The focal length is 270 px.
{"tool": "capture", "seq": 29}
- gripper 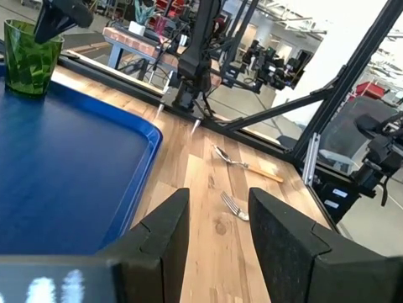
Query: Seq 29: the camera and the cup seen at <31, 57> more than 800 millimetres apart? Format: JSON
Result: {"result": false}
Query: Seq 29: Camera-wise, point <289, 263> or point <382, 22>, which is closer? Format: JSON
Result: {"result": "point <289, 263>"}
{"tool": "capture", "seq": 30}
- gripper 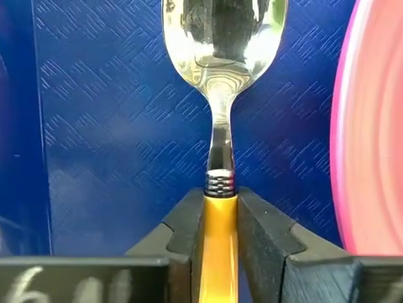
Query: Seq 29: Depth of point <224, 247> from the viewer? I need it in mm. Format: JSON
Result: {"result_mm": 368}
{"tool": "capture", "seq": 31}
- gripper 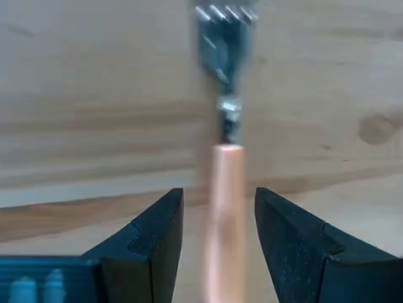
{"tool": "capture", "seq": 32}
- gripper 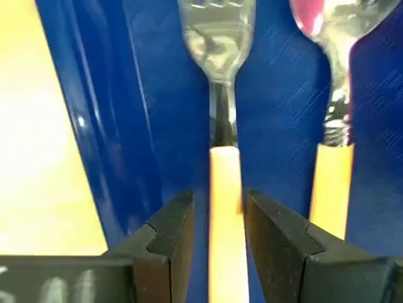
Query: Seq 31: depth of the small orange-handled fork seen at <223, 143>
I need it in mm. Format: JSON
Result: {"result_mm": 128}
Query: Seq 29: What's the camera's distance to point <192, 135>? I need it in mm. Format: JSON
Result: {"result_mm": 671}
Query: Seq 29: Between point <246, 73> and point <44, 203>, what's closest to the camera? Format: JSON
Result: {"result": "point <44, 203>"}
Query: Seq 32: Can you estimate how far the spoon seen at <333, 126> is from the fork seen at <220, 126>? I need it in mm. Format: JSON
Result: {"result_mm": 44}
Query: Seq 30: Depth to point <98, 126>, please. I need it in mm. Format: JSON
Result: {"result_mm": 112}
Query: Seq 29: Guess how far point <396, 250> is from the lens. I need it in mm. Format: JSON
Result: {"result_mm": 2660}
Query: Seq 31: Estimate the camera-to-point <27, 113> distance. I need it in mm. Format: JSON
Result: {"result_mm": 100}
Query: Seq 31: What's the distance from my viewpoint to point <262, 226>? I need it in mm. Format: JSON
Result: {"result_mm": 97}
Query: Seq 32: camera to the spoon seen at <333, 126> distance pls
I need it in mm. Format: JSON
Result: {"result_mm": 105}
